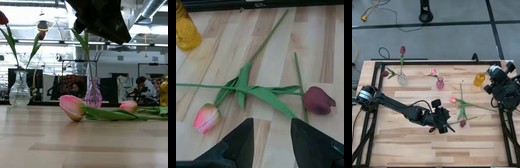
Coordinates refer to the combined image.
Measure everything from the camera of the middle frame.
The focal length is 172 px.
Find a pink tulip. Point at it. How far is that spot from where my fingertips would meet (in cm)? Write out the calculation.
Where the fingertips would meet: at (272, 127), depth ≈ 11.0 cm
Pink tulip: at (206, 117), depth ≈ 26.4 cm
Ahead = object depth - fingertip depth = 26.4 - 11.0 = 15.4 cm
Right of the fingertips ≈ -8.7 cm
Down from the fingertips ≈ 1.3 cm
Straight-line distance = sqrt(ahead^2 + right^2 + down^2) = sqrt(15.4^2 + (-8.7)^2 + 1.3^2) = 17.7 cm
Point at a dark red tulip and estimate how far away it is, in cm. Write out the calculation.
Pixel: (318, 100)
Edge pixels: (306, 92), (329, 113)
Size in the image = sqrt((329 - 306)^2 + (113 - 92)^2) = 31 px
Real size ≈ 4.5 cm
Distance = focal length * real size / size in the image = 172 * 4.5 / 31 = 25.0 cm
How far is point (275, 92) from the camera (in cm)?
28.9
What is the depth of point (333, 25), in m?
0.349
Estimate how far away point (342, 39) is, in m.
0.325
